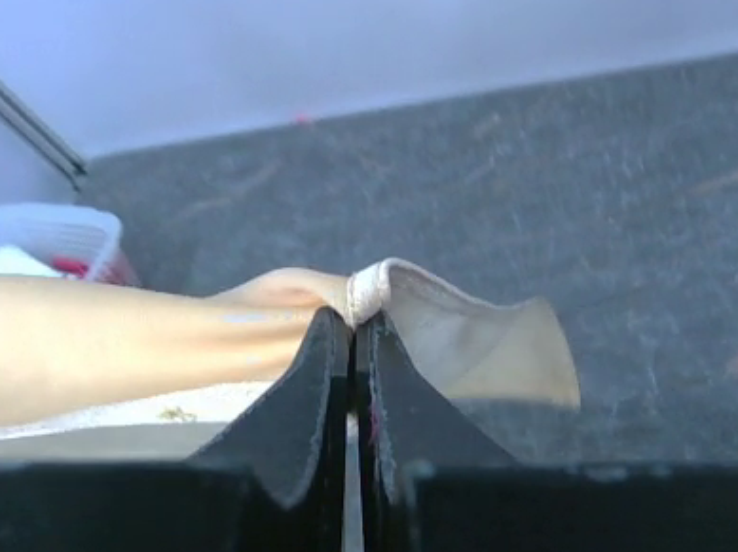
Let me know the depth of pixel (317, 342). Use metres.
Approximately 0.120 metres.
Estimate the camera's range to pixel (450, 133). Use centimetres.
Approximately 80.9 centimetres.
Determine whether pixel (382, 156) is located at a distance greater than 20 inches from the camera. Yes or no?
Yes.
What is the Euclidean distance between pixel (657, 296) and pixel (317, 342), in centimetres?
Approximately 54.7 centimetres.
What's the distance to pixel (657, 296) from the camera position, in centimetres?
Approximately 61.0 centimetres.
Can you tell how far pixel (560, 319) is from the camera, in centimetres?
Approximately 63.4 centimetres.
